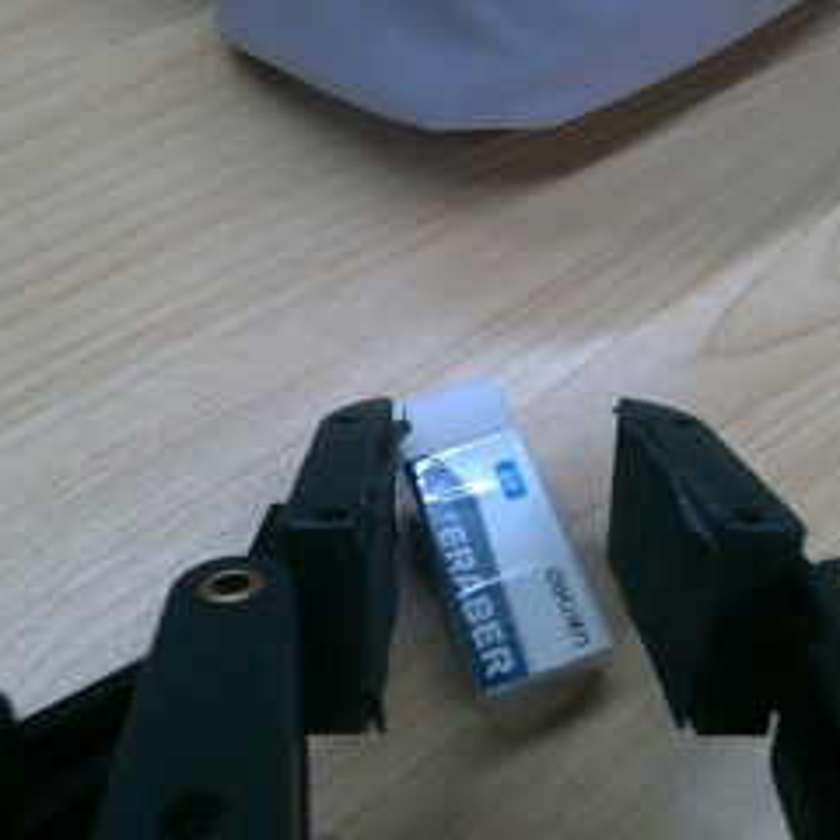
The white eraser — how wide is it in reality, in centimeters?

1.4 centimetres

What's the overall length of the white eraser, in centimeters?

3.7 centimetres

